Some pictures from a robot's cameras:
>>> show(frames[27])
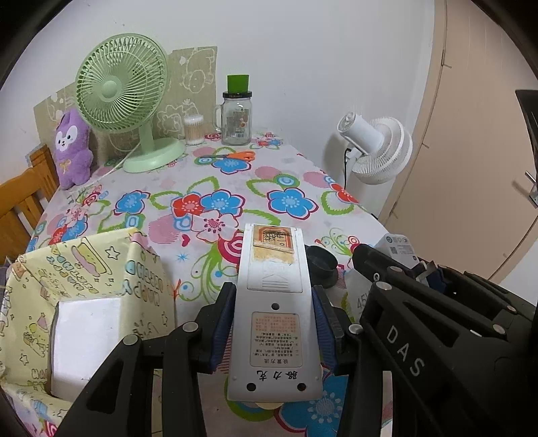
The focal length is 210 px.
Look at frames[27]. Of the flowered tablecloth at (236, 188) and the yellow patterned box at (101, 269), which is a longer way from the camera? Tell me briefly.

That's the flowered tablecloth.

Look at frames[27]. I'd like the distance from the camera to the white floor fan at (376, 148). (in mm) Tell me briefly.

The depth is 617 mm.

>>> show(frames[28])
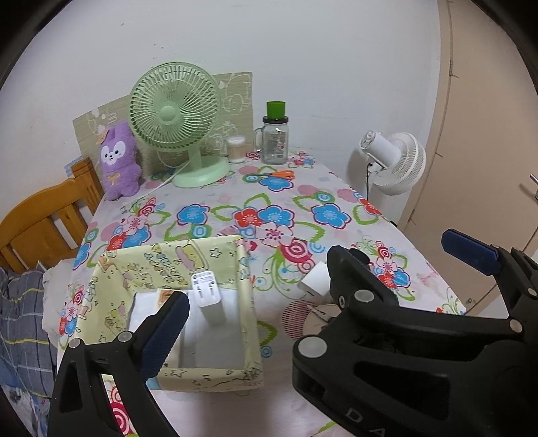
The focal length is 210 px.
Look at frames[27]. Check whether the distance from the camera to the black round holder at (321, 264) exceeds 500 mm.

No.

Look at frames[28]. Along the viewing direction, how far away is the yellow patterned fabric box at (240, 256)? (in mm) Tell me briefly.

Its depth is about 209 mm.

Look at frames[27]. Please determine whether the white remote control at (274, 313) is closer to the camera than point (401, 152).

Yes.

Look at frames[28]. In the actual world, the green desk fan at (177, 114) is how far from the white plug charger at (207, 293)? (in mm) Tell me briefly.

Close to 351 mm.

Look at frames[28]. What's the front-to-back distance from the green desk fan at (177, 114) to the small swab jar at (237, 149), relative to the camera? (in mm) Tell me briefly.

Depth difference is 246 mm.

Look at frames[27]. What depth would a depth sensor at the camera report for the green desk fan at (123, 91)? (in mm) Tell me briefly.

The green desk fan at (123, 91) sits about 226 mm away.

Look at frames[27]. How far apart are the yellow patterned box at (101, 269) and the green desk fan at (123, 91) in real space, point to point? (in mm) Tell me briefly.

About 313 mm apart.

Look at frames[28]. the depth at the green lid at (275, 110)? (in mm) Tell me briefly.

Maybe 484 mm.

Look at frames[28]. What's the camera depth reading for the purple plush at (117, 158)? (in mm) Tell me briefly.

Roughly 427 mm from the viewpoint.

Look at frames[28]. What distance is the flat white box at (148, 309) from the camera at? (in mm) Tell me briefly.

Estimated at 247 mm.

